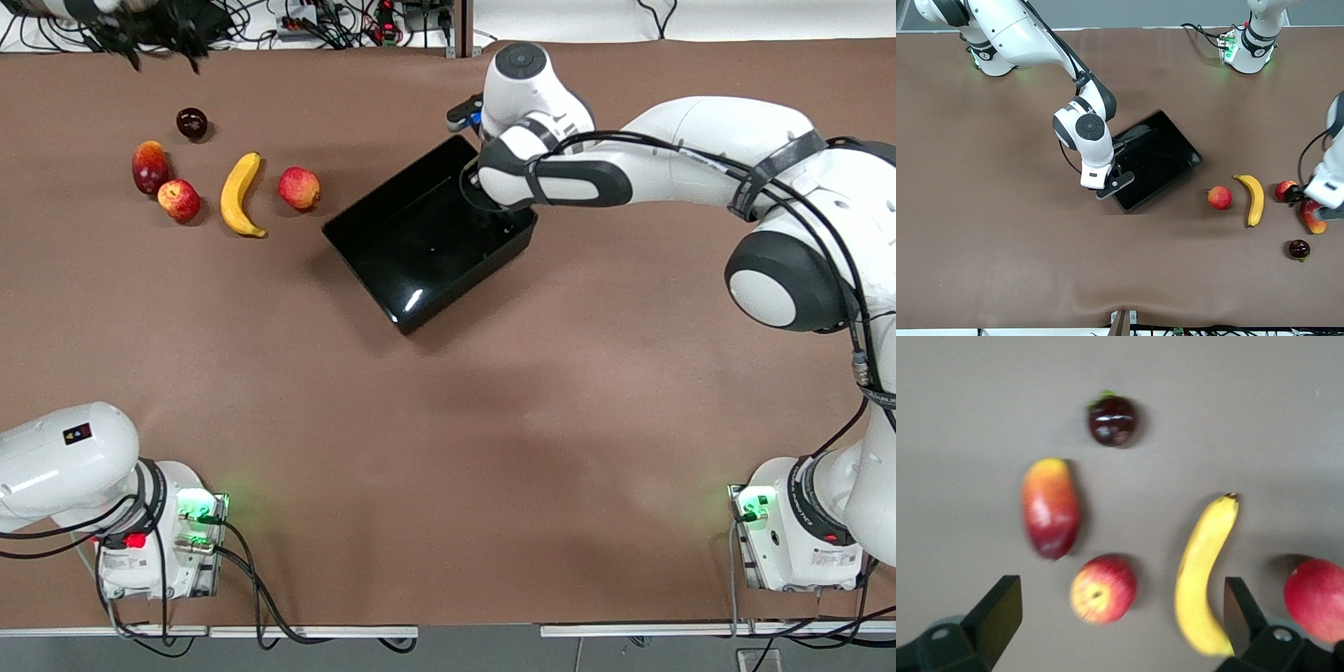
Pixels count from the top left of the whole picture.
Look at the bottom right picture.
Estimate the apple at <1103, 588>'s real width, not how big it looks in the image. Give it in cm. 7.3 cm.
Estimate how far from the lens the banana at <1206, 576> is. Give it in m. 0.379 m.
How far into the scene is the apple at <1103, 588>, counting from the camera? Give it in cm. 37.2 cm.
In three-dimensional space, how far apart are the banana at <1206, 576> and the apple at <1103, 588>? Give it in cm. 11.4 cm.
